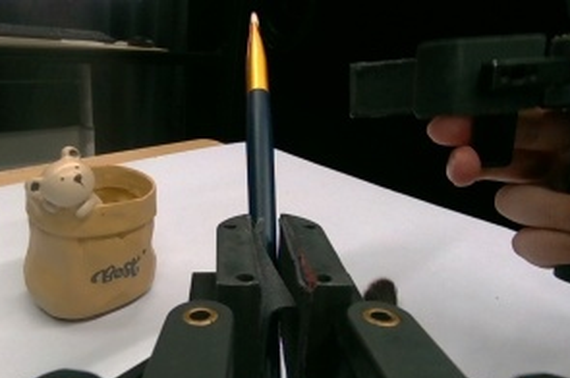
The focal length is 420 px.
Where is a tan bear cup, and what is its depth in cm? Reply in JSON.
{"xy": [89, 247], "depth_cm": 24.1}
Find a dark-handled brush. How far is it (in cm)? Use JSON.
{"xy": [259, 145], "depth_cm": 10.2}
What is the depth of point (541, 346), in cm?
28.6
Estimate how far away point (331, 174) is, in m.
0.573
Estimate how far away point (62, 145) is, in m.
1.802
